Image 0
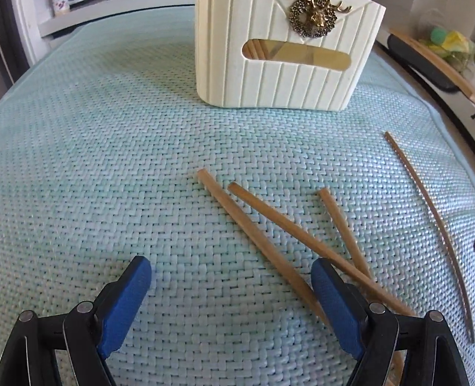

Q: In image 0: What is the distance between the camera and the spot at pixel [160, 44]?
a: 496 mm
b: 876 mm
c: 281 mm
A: c: 281 mm
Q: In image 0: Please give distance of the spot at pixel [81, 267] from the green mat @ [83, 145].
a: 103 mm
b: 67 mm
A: a: 103 mm
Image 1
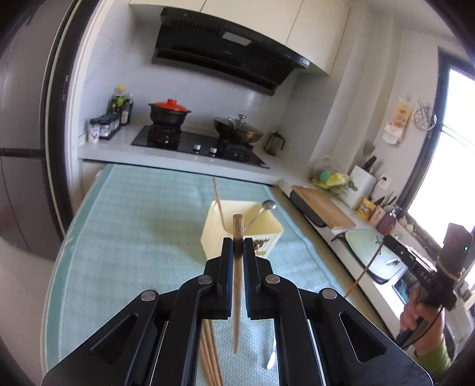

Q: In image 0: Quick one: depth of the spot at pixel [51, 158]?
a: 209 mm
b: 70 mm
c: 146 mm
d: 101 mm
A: c: 146 mm
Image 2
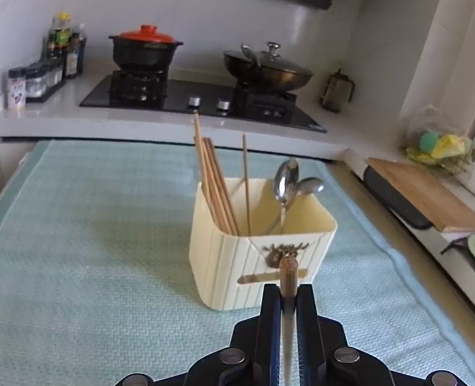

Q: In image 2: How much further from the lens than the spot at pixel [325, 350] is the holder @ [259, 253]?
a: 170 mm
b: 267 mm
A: b: 267 mm
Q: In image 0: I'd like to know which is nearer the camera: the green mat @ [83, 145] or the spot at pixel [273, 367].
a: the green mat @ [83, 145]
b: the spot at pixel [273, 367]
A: b: the spot at pixel [273, 367]
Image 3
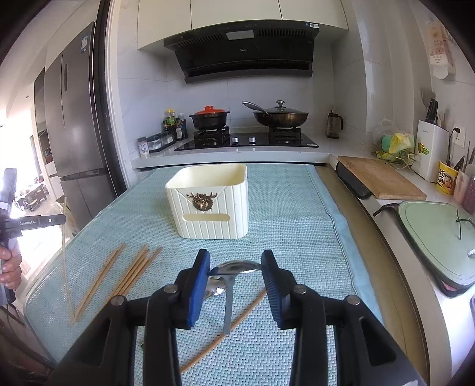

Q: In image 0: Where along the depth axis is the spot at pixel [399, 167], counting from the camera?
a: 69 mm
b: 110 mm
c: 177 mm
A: c: 177 mm
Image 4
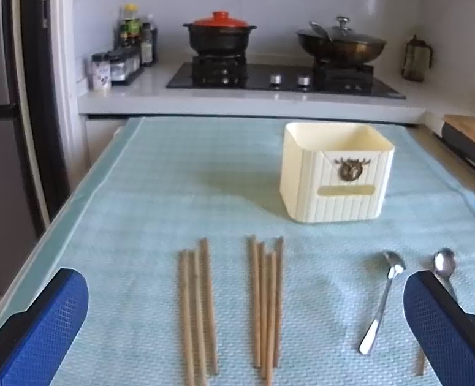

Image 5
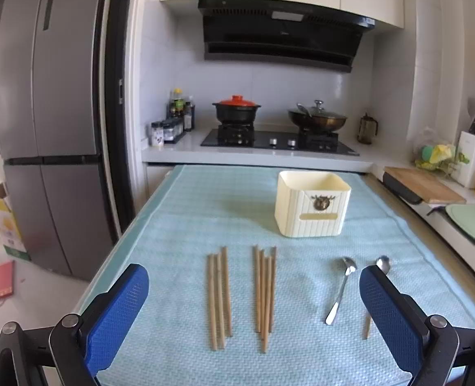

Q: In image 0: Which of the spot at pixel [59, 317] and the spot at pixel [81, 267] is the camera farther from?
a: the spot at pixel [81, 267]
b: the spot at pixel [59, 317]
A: a: the spot at pixel [81, 267]
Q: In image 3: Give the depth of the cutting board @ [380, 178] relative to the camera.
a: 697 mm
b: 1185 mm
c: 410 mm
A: c: 410 mm
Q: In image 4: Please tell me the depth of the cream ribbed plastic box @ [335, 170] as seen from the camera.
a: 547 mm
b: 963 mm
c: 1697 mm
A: a: 547 mm
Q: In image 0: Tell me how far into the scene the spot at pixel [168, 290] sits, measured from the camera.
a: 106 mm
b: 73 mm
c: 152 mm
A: a: 106 mm
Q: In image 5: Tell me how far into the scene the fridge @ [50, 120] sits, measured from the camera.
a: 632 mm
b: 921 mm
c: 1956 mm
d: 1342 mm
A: b: 921 mm
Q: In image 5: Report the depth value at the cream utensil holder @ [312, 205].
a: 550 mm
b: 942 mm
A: a: 550 mm
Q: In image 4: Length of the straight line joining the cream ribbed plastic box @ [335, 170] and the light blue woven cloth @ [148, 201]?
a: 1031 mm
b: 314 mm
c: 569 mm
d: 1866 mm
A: b: 314 mm
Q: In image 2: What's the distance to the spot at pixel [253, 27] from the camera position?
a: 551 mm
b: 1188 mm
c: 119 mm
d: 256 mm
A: b: 1188 mm
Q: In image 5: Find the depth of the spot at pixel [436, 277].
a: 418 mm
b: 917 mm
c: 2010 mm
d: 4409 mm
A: a: 418 mm
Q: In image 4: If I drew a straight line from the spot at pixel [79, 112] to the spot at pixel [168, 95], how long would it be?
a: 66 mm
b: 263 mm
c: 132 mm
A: b: 263 mm
